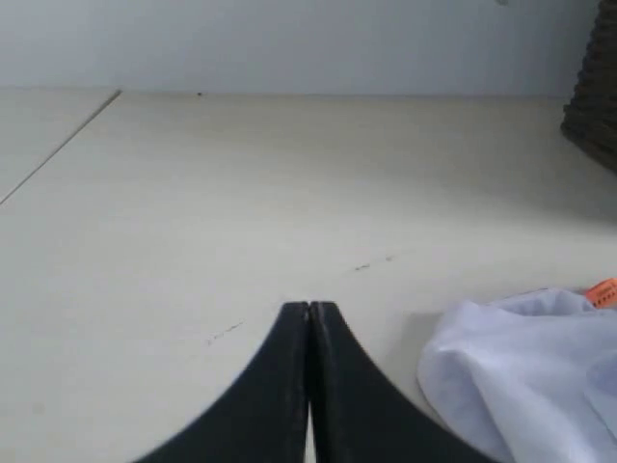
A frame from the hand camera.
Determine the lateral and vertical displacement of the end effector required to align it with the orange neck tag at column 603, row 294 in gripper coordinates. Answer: Right by 0.203 m, then down by 0.099 m.
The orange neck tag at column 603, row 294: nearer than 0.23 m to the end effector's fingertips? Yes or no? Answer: No.
